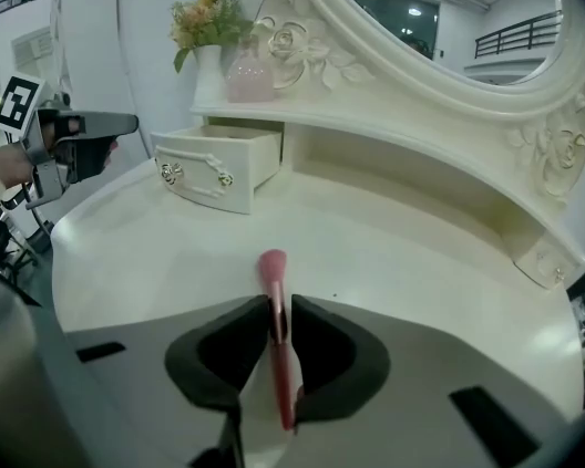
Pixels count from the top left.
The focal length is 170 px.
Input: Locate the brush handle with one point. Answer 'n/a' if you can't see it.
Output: [276, 350]
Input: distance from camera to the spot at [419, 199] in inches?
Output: 8.7
